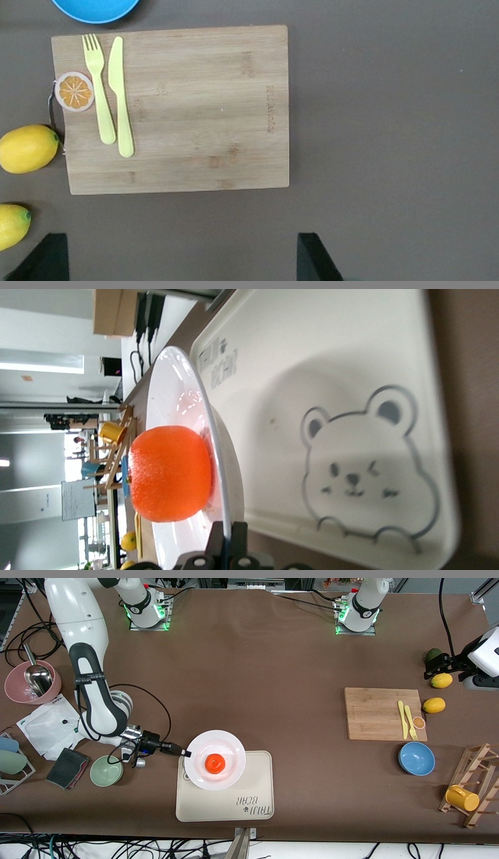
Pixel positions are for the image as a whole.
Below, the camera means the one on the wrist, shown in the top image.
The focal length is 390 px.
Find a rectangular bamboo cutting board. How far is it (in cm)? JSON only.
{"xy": [186, 110], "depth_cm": 55.9}
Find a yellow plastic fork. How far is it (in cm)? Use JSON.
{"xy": [99, 89], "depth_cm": 54.8}
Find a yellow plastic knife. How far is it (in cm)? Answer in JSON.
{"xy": [122, 95], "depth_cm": 55.2}
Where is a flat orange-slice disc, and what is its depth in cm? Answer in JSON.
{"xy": [75, 91], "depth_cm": 55.2}
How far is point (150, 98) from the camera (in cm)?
55.5
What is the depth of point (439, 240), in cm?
60.6
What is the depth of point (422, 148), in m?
0.579
